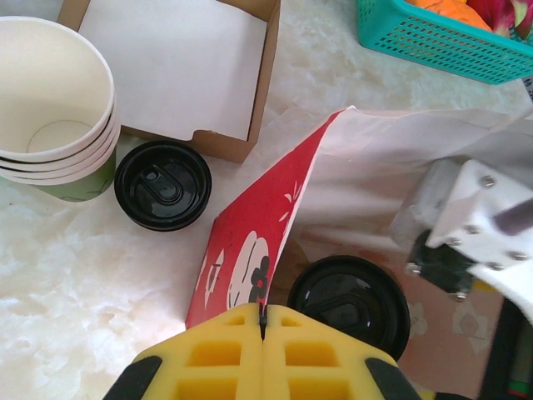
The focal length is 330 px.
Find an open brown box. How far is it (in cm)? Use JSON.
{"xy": [179, 70], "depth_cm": 37.2}
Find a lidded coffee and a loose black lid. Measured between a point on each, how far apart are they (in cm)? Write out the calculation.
Lidded coffee: pixel (350, 304), depth ≈ 23.8 cm
Loose black lid: pixel (162, 186), depth ≈ 32.7 cm
Difference across the image ≈ 18.6 cm
Depth difference = 32.7 - 23.8 = 8.9 cm
Distance = √(difference across the image² + depth difference²) = √(18.6² + 8.9²) = 20.6 cm
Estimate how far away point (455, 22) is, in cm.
39.8
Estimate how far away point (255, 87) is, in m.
0.40
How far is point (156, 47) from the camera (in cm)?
37.0
